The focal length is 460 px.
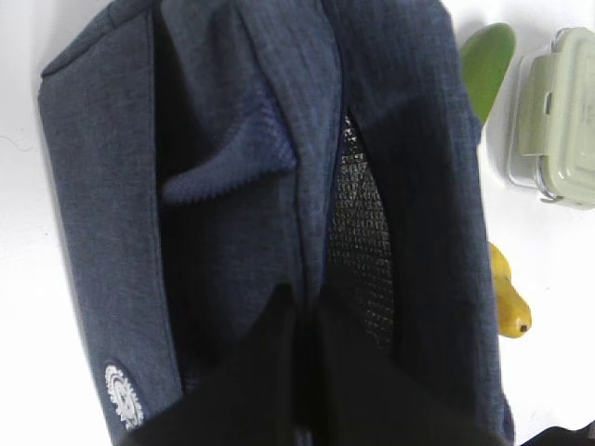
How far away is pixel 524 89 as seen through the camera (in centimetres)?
39.0

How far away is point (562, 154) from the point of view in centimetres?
35.6

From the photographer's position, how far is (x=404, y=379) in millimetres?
75

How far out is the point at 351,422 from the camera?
0.199 ft

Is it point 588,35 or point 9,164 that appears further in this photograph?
point 588,35

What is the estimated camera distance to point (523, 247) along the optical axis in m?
0.432

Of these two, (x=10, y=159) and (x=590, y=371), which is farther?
(x=590, y=371)

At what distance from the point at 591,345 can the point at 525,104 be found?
27.7 centimetres

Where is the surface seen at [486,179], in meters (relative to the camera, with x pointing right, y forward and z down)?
(0.167, 0.405, -0.025)

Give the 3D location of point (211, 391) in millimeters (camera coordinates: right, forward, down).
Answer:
(-13, 70, 28)

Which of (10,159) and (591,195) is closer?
(10,159)

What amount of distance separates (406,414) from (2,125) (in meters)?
0.258

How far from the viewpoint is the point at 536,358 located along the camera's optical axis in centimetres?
44.5

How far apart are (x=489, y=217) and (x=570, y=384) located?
0.209 metres

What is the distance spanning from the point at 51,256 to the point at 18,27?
0.125 metres

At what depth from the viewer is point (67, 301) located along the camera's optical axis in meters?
0.262

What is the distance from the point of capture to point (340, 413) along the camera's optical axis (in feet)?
0.209
